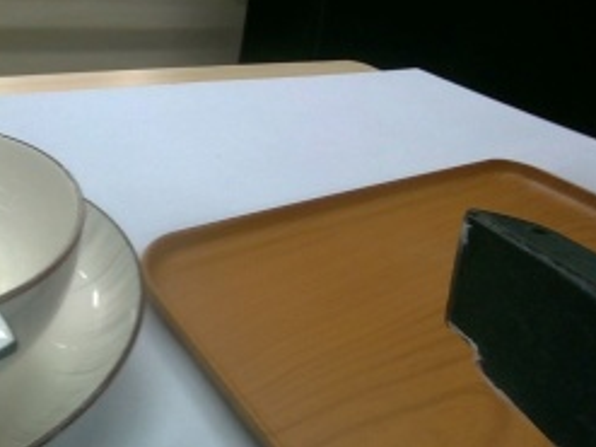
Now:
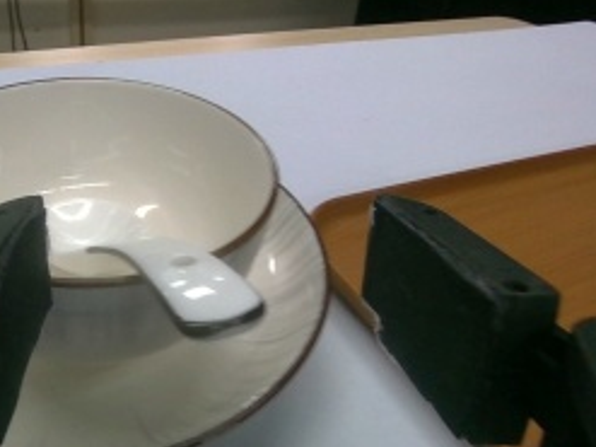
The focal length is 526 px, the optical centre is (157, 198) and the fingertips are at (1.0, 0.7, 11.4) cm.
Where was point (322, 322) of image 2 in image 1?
[128, 351]
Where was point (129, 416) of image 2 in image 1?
out of view
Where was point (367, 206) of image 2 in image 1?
[203, 238]
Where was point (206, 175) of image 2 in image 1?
[29, 214]
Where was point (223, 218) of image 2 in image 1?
[35, 256]
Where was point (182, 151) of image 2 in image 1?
[8, 191]
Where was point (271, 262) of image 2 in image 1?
[95, 297]
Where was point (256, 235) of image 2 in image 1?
[57, 273]
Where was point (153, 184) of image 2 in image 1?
out of view
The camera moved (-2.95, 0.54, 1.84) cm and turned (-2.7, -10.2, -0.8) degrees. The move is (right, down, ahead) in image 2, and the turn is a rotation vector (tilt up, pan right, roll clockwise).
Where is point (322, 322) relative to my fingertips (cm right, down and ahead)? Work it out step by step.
Same point in image 1: (128, 351)
Lens distortion: small
Corrected for the turn = (128, 351) rotated by (2.7, 10.2, 0.8) degrees = (220, 325)
Shift in x = 220 − 322 = -102 px
Pixels from centre = 220 − 157 = 63 px
Depth = (focal length × move right − pixels from centre × move ahead) ÷ shift = (526 × (-2.95) − 63 × 1.84) ÷ (-102) = (-1551.7 − 115.92) ÷ (-102) = -1667.62 ÷ (-102) = 16.3 cm
Right of the camera = (x − centre x) × depth ÷ focal length = (322 − 157) × 16.3 ÷ 526 = 5.1 cm
Down from the camera = (y − centre y) × depth ÷ focal length = (322 − 198) × 16.3 ÷ 526 = 3.8 cm
Offset = (right, down, depth) − fingertips = (5.1, 3.8, 16.3) − (1.0, 0.7, 11.4) = (4.1, 3.1, 4.9) cm
Would closing now pinch that exact spot? no
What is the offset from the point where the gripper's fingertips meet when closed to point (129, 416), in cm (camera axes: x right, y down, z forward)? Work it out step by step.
Same point in image 1: out of view, so can't triangulate
Depth by eye ≈ 15.5 cm
Right of the camera = (x − centre x) × depth ÷ focal length = (129 − 157) × 15.5 ÷ 526 = -0.8 cm
Down from the camera = (y − centre y) × depth ÷ focal length = (416 − 198) × 15.5 ÷ 526 = 6.4 cm
Offset = (right, down, depth) − fingertips = (-0.8, 6.4, 15.5) − (1.0, 0.7, 11.4) = (-1.8, 5.7, 4.1) cm
Would closing now pinch that exact spot? no
